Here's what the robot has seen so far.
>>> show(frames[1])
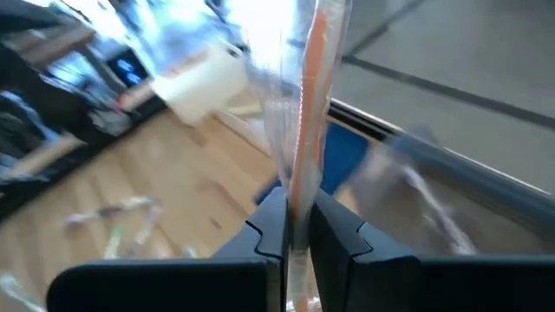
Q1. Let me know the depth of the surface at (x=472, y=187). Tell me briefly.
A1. Roughly 34.8 centimeters.

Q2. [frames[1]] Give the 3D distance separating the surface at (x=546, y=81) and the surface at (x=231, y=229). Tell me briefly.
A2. Roughly 189.7 centimeters.

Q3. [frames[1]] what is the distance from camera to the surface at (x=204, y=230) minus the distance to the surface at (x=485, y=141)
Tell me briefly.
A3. Something like -90.7 centimeters.

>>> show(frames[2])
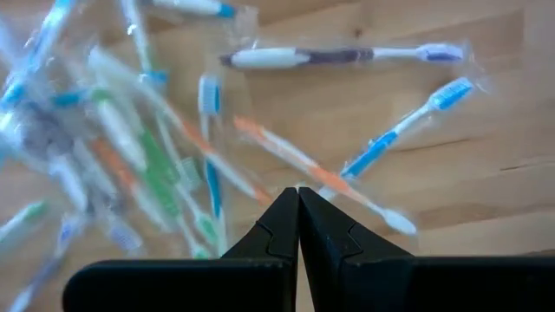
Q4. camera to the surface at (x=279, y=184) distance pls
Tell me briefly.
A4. The camera is 25.6 centimeters from the surface at (x=279, y=184).

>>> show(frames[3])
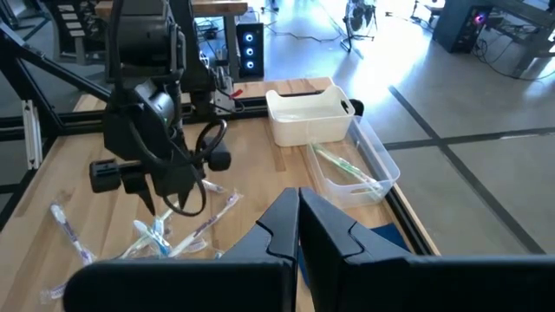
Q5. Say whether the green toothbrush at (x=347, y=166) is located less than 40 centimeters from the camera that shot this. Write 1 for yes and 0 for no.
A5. 0

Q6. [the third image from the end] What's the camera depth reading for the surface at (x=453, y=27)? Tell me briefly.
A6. Close to 197.6 centimeters.

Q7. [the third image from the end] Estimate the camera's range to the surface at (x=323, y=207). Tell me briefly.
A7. About 8.6 centimeters from the camera.

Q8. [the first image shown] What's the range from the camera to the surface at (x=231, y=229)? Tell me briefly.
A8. Somewhere near 42.1 centimeters.

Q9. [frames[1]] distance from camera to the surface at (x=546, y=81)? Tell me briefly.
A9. 147.6 centimeters or so.

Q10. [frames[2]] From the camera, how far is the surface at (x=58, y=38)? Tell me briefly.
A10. It's about 21.2 centimeters away.

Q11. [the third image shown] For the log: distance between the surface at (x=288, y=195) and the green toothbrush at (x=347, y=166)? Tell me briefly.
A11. Best guess: 54.5 centimeters.

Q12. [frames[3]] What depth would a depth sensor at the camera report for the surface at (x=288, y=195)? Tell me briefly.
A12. Roughly 9.7 centimeters from the viewpoint.

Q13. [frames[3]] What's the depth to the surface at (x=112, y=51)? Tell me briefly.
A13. Depth: 30.1 centimeters.

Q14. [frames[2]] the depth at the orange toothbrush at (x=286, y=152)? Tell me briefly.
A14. Looks like 24.2 centimeters.

